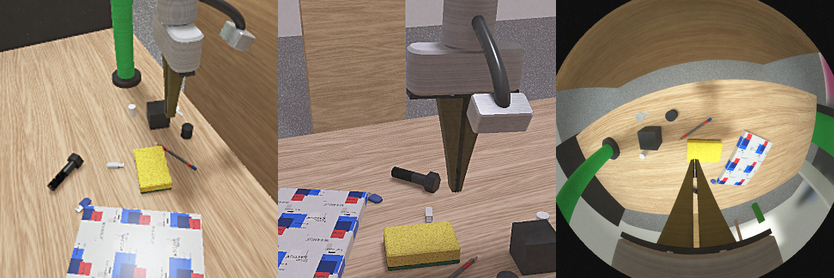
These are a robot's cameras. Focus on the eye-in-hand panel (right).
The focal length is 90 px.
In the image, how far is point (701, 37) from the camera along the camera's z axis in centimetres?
29.0

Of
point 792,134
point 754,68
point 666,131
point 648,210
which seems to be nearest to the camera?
point 666,131

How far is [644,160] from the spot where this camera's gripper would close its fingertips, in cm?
23.1

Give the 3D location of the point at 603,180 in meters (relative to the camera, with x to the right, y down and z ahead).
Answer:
(-0.570, 0.258, 0.351)

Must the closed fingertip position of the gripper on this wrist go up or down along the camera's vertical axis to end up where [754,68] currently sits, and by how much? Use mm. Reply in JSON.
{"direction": "up", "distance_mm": 764}

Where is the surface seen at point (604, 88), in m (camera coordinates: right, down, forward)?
(-1.064, -0.594, 0.621)

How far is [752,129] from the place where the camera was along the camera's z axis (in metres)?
0.267

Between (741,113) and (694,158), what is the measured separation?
0.608 feet

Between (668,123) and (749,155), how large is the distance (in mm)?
276

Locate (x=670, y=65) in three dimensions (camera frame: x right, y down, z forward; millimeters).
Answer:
(-210, -640, 638)

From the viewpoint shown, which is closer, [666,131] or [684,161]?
[666,131]

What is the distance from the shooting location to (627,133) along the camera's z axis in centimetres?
25.3

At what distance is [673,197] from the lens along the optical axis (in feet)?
1.258

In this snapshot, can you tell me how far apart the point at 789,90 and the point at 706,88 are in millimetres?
358

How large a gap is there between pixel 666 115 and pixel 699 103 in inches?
3.49

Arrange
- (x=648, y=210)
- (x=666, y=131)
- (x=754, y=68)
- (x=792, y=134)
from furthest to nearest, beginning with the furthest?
(x=754, y=68), (x=648, y=210), (x=792, y=134), (x=666, y=131)

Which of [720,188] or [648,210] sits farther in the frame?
[648,210]

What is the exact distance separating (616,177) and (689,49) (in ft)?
2.799

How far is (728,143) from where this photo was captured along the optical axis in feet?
0.924

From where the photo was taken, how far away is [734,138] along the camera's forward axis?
0.277 m

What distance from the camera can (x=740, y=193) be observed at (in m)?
0.405

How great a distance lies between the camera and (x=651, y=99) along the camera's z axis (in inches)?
8.67

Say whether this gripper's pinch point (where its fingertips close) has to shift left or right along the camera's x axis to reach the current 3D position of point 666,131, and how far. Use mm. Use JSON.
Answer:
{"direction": "left", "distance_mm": 80}

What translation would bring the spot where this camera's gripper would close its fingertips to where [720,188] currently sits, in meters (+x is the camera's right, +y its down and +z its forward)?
(0.111, 0.181, 0.218)

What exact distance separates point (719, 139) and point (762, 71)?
105.5cm

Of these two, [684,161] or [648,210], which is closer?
[684,161]

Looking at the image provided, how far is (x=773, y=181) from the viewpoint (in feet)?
1.331
